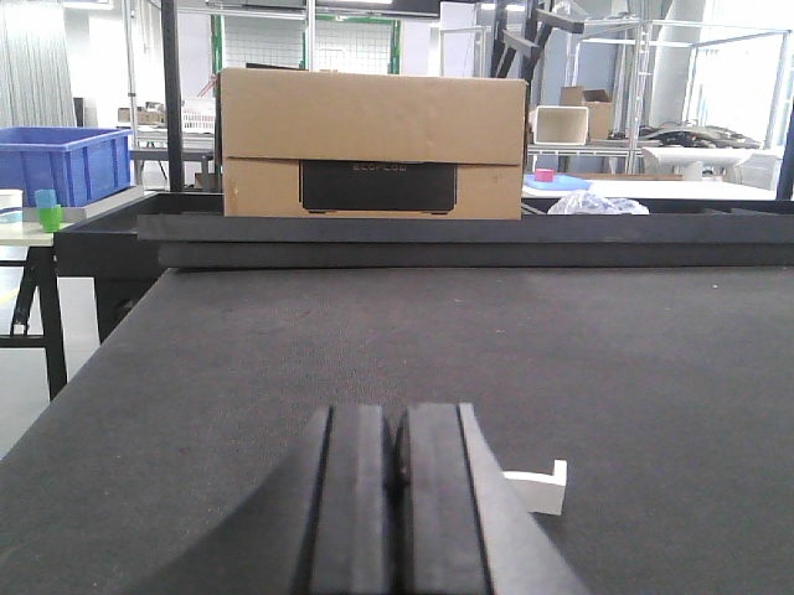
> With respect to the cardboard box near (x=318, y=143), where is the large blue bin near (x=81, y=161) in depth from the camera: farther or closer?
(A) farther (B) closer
A
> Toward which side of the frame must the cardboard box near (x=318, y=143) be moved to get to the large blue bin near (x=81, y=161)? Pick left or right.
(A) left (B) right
A
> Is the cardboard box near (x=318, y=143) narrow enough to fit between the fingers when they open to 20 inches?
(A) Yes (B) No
A
